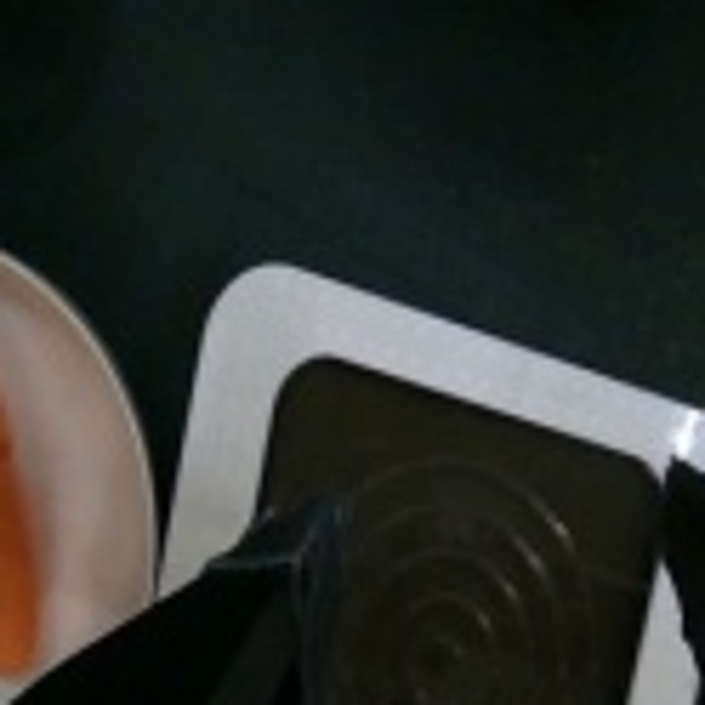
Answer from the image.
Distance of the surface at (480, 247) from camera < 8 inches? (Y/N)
N

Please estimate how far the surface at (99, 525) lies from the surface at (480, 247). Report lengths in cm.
12.7 centimetres

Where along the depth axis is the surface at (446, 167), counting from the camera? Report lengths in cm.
27.6 centimetres

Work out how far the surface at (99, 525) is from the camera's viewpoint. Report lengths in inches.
10.0 inches

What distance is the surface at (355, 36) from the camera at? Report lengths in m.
0.272 metres

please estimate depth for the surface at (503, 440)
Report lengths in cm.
25.2 centimetres

